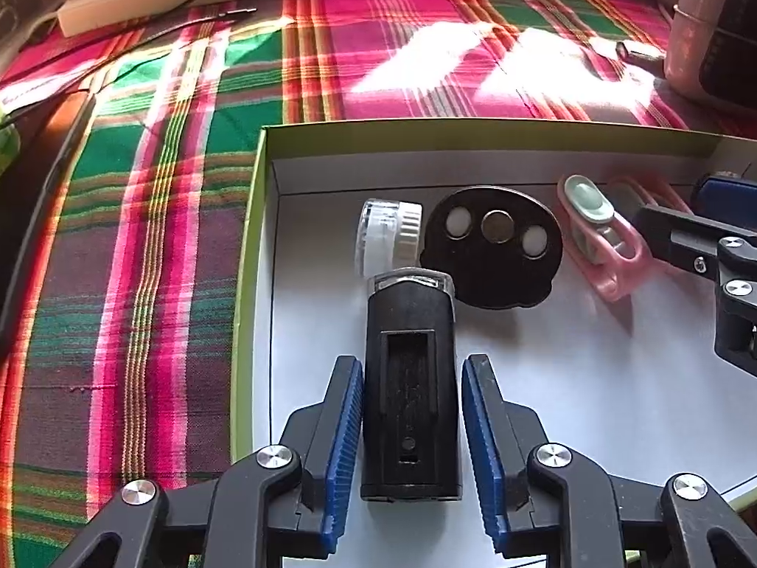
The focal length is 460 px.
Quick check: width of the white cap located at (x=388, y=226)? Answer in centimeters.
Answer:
~2 centimeters
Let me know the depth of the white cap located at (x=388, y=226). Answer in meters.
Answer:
~0.14 meters
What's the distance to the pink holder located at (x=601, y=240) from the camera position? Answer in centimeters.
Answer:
~15 centimeters
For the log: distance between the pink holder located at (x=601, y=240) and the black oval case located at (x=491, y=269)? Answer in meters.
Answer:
~0.04 meters
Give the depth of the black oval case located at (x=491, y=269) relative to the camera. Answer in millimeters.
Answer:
~145 millimeters
